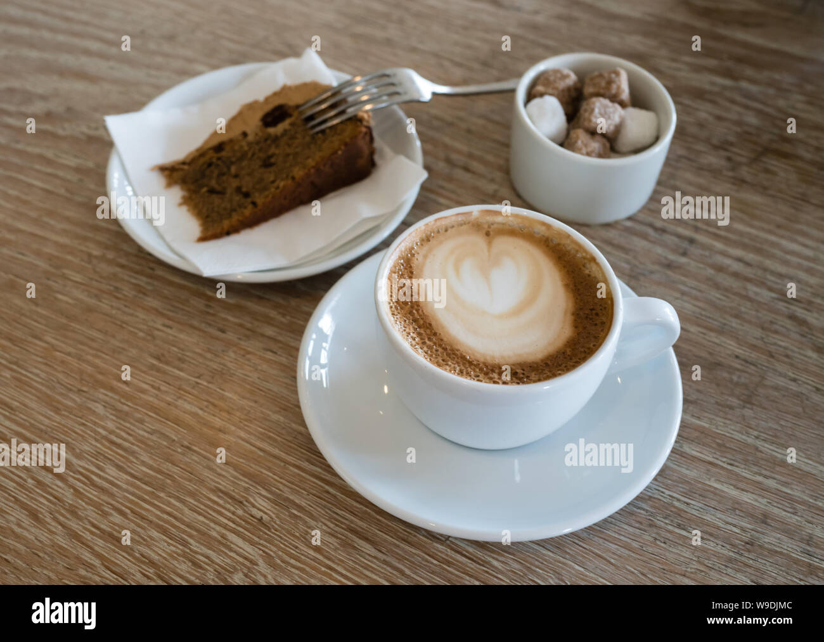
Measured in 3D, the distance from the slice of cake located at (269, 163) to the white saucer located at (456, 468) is 19.3cm.
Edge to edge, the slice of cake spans 5.6cm.
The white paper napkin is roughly 13.8cm across.
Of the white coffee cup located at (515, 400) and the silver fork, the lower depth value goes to the white coffee cup.
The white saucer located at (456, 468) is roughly 13.9cm across.
